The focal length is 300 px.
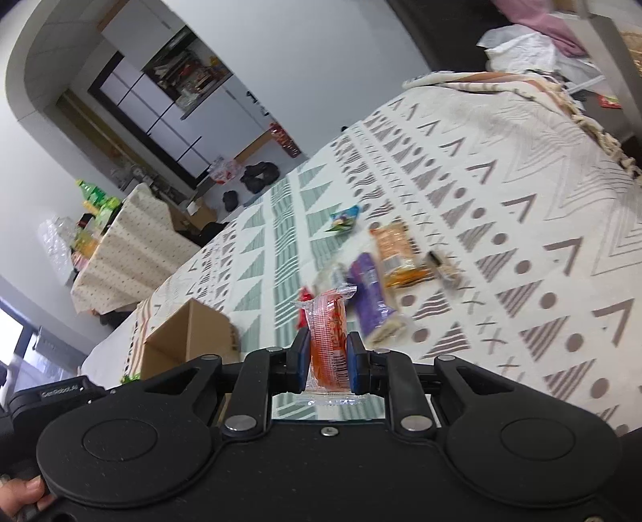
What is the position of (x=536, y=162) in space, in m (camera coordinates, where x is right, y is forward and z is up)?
(0.248, 0.279, 0.123)

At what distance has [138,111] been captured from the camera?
2482mm

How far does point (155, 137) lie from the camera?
2.750m

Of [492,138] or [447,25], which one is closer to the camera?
[492,138]

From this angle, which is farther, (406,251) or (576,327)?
(406,251)

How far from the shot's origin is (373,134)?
0.553 metres

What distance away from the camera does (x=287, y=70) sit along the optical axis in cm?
126.7

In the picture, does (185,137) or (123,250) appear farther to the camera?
(185,137)

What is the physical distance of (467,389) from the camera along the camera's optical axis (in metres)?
0.068

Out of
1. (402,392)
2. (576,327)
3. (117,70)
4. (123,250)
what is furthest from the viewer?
(117,70)

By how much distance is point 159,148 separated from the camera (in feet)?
9.349

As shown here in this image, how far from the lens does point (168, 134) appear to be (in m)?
2.770

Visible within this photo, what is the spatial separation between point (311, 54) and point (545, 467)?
63.77 inches

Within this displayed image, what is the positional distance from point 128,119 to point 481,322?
368.3cm

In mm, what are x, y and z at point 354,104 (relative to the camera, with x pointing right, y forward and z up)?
(137, 1456, 867)

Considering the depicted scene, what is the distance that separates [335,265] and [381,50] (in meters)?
1.450

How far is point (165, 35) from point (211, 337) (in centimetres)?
287.7

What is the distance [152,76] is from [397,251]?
3.316m

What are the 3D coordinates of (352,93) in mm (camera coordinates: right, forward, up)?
(128, 1410, 912)

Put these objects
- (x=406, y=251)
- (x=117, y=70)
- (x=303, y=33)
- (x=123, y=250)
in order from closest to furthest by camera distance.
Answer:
(x=406, y=251) → (x=123, y=250) → (x=303, y=33) → (x=117, y=70)

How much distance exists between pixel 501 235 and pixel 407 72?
1.500 m

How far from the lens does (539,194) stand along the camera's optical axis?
0.870 feet

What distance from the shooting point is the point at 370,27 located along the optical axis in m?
1.159
